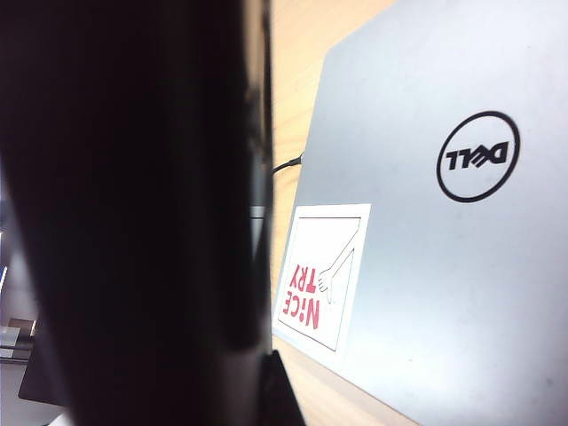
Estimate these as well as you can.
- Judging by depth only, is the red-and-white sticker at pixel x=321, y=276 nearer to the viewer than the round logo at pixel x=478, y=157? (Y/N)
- N
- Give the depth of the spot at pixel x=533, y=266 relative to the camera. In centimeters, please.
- 13.9 cm
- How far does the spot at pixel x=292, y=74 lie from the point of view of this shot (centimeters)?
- 44.6 cm
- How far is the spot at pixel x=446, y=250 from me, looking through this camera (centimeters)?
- 17.3 cm
